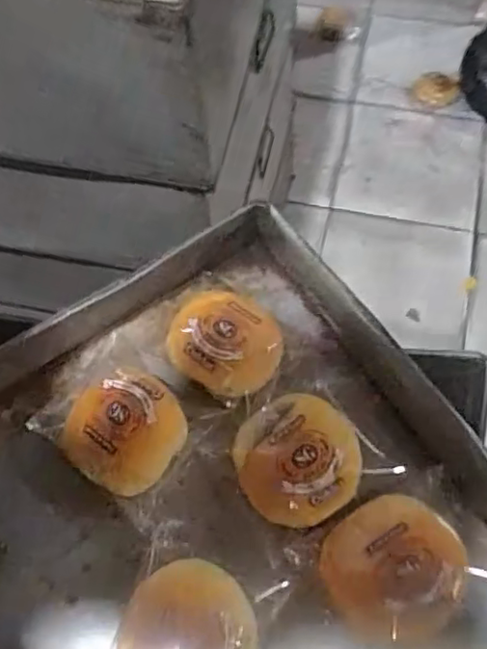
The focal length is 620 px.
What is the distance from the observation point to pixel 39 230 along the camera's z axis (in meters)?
0.806

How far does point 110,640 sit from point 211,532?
103 millimetres

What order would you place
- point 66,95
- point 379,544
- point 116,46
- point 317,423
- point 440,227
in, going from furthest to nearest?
point 440,227
point 66,95
point 116,46
point 317,423
point 379,544

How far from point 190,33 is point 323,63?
107.3 cm

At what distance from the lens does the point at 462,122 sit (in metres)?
1.376

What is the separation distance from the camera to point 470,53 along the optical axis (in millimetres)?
1330

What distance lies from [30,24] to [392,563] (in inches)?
19.87

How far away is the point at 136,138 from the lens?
607 millimetres

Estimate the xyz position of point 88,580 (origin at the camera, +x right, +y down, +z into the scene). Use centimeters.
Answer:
(-11.6, 19.2, 46.0)

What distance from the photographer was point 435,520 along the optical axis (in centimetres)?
43.6

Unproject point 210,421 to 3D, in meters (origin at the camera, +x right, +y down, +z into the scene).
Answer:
(-0.026, 0.076, 0.486)

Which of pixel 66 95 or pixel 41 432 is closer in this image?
pixel 41 432

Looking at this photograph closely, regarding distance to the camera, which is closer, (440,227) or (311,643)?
(311,643)

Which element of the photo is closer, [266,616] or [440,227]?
[266,616]

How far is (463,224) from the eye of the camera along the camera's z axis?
1.269 metres

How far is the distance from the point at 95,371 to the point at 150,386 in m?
0.076

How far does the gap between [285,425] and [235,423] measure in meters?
0.041

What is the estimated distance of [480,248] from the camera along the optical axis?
4.088 ft

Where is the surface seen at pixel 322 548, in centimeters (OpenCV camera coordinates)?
(5.7, 16.1, 44.1)

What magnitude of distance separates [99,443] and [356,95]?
1.211 m

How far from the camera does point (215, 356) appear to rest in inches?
18.67

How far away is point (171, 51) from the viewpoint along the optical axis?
0.506 meters

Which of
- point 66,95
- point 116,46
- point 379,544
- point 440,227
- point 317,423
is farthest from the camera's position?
point 440,227
